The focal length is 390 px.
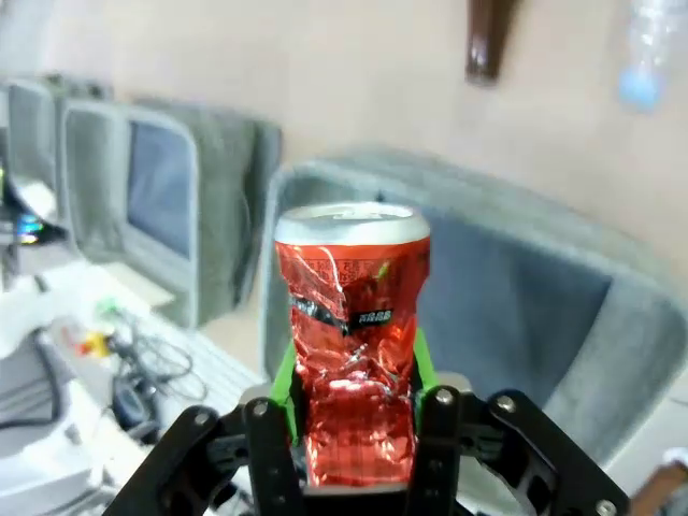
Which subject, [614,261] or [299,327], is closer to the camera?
[299,327]

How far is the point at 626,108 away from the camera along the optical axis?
22.5 cm

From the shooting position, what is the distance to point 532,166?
0.273 metres

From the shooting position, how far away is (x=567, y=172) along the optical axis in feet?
0.858

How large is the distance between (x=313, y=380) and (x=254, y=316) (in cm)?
34.1

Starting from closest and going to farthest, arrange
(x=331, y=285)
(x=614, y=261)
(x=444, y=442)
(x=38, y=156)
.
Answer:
(x=444, y=442) < (x=331, y=285) < (x=614, y=261) < (x=38, y=156)

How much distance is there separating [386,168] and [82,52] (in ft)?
2.149

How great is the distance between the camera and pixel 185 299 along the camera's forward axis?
450mm

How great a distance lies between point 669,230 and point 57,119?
2.351ft

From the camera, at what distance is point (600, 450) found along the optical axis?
0.683 feet

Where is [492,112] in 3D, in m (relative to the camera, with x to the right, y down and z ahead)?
(0.116, -0.120, 0.277)

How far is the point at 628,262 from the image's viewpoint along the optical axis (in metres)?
0.174

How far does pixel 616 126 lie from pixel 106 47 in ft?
2.244

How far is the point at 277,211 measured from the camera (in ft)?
0.870

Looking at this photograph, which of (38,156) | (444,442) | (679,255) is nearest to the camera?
(444,442)

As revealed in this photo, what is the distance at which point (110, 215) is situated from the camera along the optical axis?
19.86 inches

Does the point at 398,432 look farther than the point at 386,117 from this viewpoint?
No

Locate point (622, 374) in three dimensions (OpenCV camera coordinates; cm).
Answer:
(19.8, 7.8, 22.3)

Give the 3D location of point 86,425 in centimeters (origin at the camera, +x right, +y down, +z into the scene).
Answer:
(-73.8, 45.7, 88.8)

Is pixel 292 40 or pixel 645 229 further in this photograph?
pixel 292 40

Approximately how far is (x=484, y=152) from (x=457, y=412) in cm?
24.6

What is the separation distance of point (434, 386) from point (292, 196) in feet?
0.642

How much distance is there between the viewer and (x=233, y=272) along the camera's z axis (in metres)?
0.399
